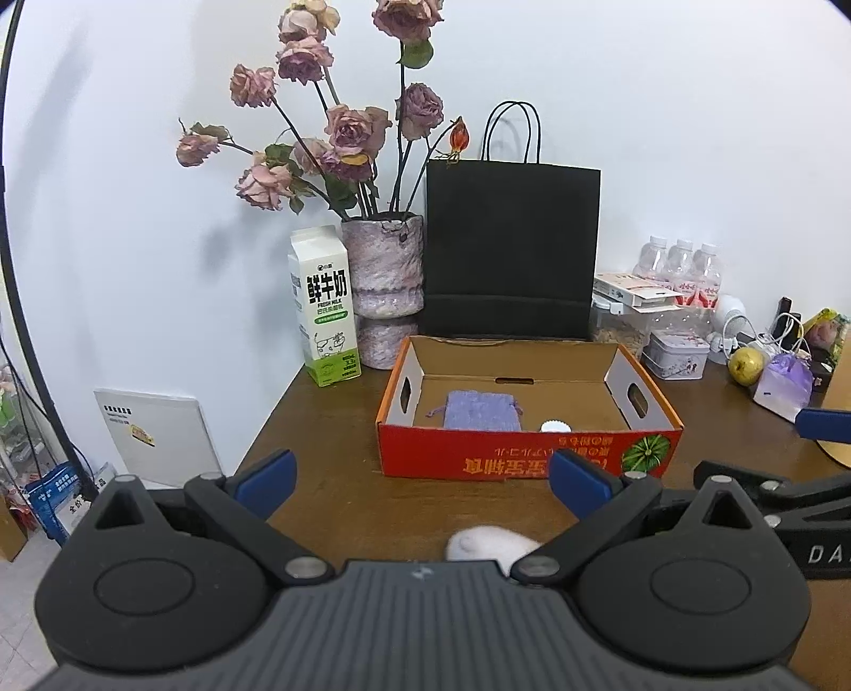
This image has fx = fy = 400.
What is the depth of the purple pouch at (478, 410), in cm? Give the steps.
Physical size ≈ 10.9 cm
Opposite edges: (438, 409), (520, 413)
Apparent size = √((520 − 438)² + (413 − 409)²) = 82 px
Distance = focal length × physical size ÷ apparent size = 400 × 10.9 ÷ 82 = 53.2 cm
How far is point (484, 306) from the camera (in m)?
0.59
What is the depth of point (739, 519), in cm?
6.6
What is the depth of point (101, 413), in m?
0.90
